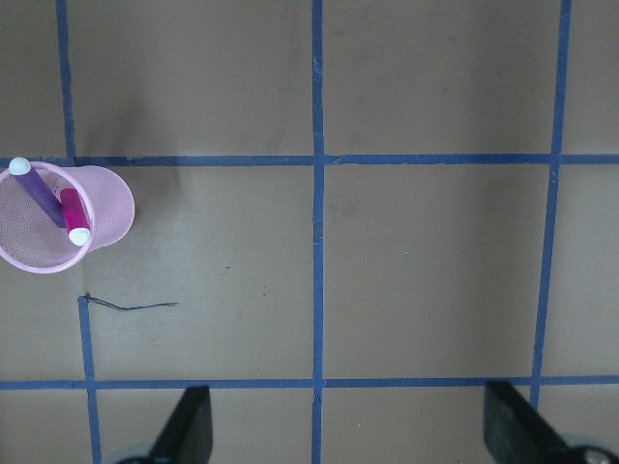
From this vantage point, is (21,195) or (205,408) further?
(21,195)

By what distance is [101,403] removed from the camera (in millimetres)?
493

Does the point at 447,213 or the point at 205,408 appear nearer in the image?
the point at 205,408

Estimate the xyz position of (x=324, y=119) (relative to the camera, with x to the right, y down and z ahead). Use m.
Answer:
(0.013, -0.111, 0.445)

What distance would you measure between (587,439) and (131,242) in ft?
1.80

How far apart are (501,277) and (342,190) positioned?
0.627 ft

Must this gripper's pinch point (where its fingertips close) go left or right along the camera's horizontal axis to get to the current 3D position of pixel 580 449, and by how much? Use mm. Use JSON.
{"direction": "right", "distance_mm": 51}

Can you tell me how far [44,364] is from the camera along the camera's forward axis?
485 millimetres

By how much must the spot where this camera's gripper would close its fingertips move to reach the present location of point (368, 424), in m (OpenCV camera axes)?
(0.052, 0.156, 0.339)

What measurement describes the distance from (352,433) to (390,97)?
36.3cm

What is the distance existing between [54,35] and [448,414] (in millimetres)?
562

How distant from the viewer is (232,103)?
442 millimetres

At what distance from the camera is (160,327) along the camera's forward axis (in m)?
0.48

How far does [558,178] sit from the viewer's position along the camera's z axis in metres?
0.46

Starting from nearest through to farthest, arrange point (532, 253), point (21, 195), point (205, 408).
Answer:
point (205, 408) < point (21, 195) < point (532, 253)

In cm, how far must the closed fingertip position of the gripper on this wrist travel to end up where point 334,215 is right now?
31.0

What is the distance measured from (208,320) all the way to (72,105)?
0.834 feet

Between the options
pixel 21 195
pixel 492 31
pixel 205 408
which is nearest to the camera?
pixel 205 408

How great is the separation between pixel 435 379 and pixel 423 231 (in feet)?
0.54

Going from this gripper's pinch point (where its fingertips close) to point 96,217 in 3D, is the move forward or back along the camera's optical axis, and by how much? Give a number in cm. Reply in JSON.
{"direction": "forward", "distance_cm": 20.5}

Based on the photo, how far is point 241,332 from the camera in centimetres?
48.0

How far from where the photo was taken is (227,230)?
46.2 cm

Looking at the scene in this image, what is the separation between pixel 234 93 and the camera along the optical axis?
44.0 centimetres

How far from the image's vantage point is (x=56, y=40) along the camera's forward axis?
16.93 inches

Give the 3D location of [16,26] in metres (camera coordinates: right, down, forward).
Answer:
(-0.283, -0.197, 0.428)

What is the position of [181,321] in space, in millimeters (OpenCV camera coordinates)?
(-138, 95, 478)
